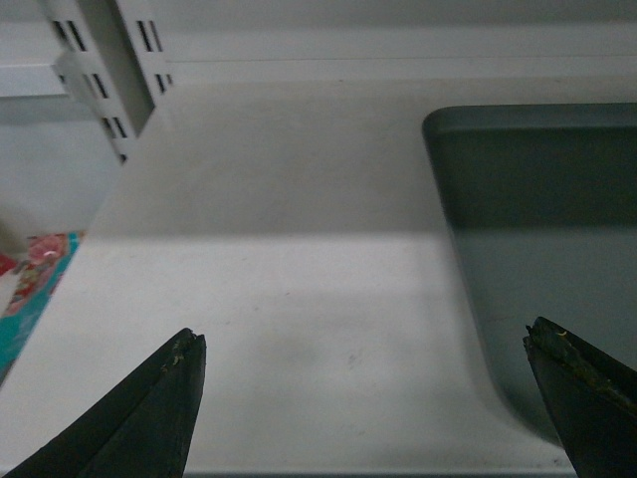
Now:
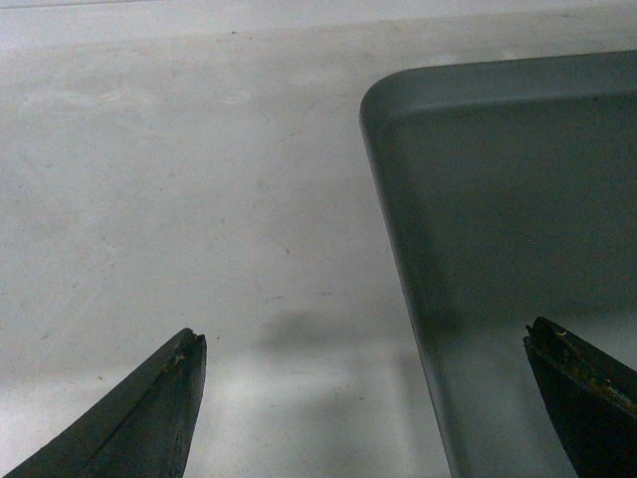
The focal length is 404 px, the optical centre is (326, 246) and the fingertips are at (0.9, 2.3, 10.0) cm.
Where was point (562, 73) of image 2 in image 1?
[549, 114]
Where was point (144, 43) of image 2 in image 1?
[288, 84]
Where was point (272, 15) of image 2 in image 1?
[365, 72]
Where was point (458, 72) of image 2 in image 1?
[481, 110]
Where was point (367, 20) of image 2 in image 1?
[426, 78]
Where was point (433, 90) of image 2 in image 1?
[465, 119]
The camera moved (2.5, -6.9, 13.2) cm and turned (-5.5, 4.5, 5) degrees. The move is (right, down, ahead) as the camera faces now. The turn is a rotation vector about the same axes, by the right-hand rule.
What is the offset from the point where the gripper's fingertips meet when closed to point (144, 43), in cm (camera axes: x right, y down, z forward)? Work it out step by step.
In image 1: (288, 84)
Lens distortion: small
Corrected for the turn = (288, 84) rotated by (5.5, -4.5, -5) degrees = (237, 40)
Disparity in x = 237 - 144 = 93 px
Pixels from centre = 237 - 326 = -89 px
Depth = (focal length * move right - pixels from centre * move ahead) / disparity = (404 * 2.5 - (-89) * 13.2) / 93 = (1010 - (-1174.8)) / 93 = 2184.8 / 93 = 23.5 cm
Right of the camera ≈ -10.6 cm
Down from the camera ≈ -12.0 cm
Offset = (right, down, depth) - fingertips = (-10.6, -12.0, 23.5) - (0.9, 2.3, 10.0) = (-11.5, -14.3, 13.5) cm
Between the fingers? no
